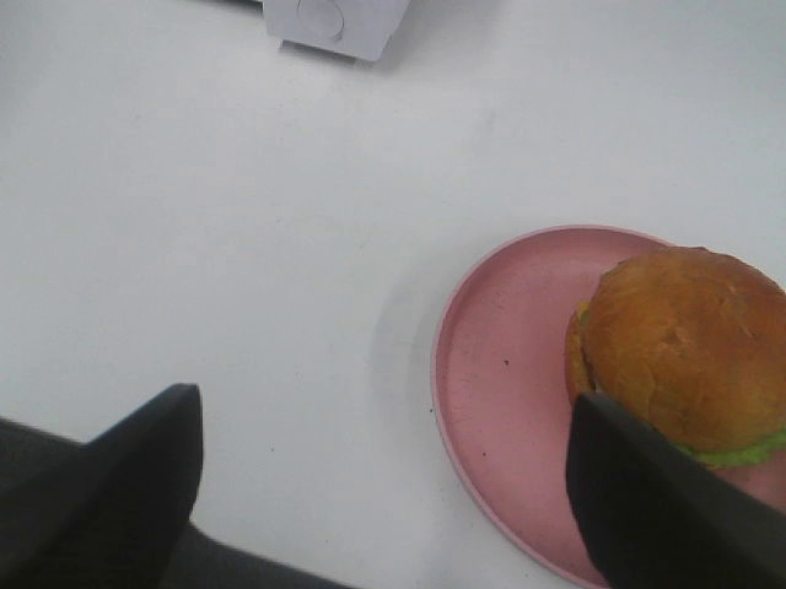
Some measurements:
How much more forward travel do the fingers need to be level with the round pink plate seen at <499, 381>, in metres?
About 0.202 metres, forward only.

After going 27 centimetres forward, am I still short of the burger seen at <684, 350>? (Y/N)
N

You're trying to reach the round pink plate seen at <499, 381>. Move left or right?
Easy: right.

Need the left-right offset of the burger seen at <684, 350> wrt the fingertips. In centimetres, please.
Should be 12.6 centimetres right.

